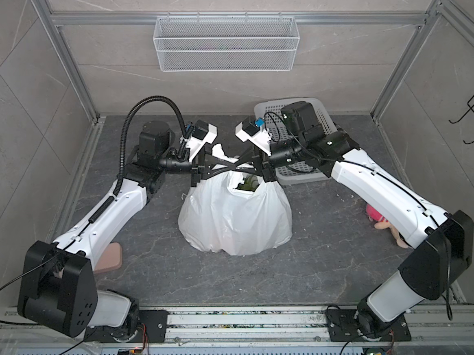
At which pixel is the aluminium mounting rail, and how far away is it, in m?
(249, 337), 0.743 m
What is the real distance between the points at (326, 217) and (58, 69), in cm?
104.0
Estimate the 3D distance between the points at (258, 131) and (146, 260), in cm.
52.8
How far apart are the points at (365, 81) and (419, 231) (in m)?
0.837
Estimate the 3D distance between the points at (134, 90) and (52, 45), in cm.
31.1
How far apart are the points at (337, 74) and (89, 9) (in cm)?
88.2
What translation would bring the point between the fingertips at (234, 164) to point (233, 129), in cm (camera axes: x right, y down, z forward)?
-0.3, -8.2, -5.5
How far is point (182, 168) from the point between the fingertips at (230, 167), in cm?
11.7
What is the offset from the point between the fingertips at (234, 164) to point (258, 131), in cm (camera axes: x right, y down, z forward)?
4.7, -7.6, -7.6
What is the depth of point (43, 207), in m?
0.958
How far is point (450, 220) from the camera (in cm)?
44.7
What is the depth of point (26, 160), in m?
0.852
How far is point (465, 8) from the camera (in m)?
0.832
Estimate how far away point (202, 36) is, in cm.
99.9
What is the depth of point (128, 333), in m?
0.678
